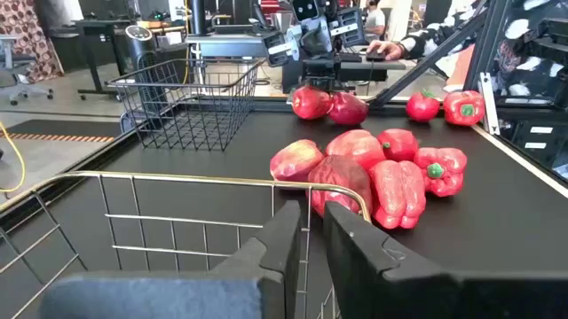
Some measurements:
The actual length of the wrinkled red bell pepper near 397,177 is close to 7.5 cm.
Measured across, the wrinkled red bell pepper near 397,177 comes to 5.3 cm.
